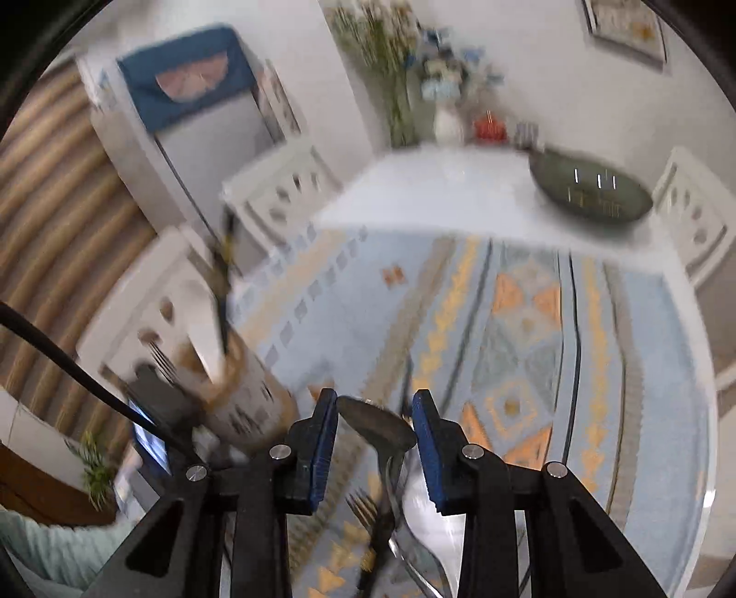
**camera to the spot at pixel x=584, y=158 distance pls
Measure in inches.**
16.0 inches.

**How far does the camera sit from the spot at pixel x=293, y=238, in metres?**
0.568 metres.

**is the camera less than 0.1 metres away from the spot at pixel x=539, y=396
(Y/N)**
N.

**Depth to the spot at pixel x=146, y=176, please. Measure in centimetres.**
70.3 centimetres.

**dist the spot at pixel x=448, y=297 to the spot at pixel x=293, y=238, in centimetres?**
37.0 centimetres.

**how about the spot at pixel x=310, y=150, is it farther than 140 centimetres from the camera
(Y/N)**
N.

